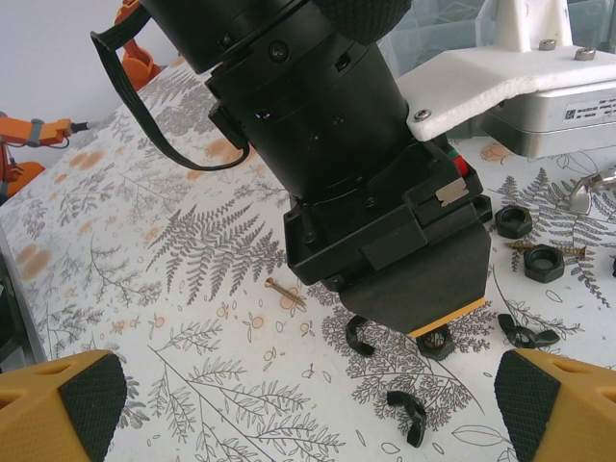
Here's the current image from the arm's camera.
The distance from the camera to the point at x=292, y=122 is 118 mm.
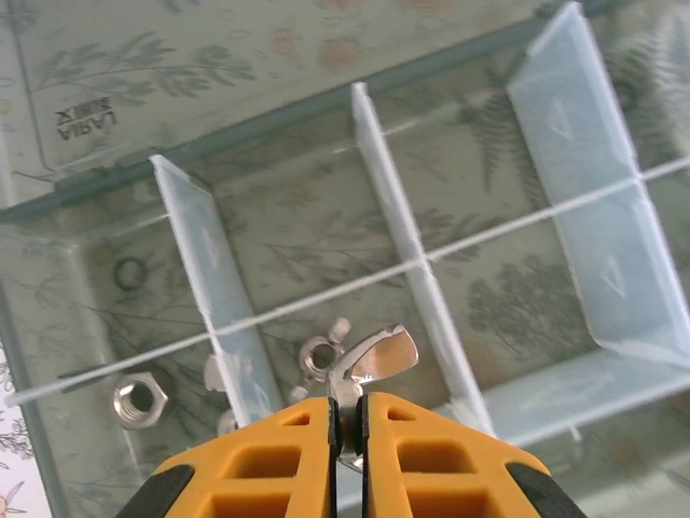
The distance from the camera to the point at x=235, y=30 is 204 mm.
